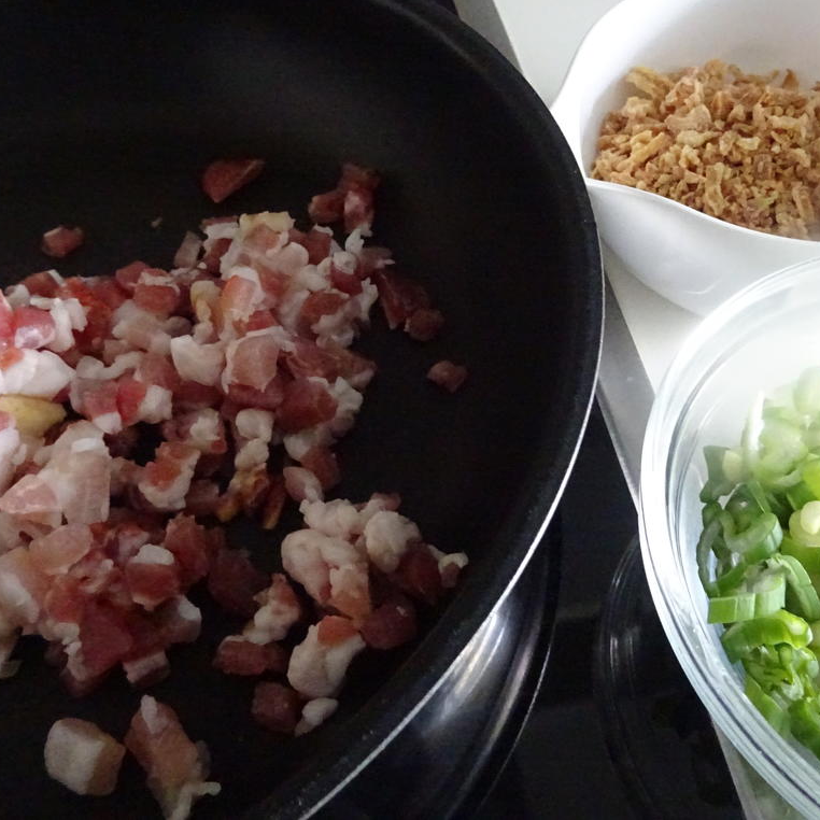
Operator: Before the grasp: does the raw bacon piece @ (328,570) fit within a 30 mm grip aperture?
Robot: yes
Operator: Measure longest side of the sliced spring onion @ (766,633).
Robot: ~17 mm
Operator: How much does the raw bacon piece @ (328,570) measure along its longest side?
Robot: ~26 mm
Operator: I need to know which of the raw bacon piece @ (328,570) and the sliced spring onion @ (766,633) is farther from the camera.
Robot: the raw bacon piece
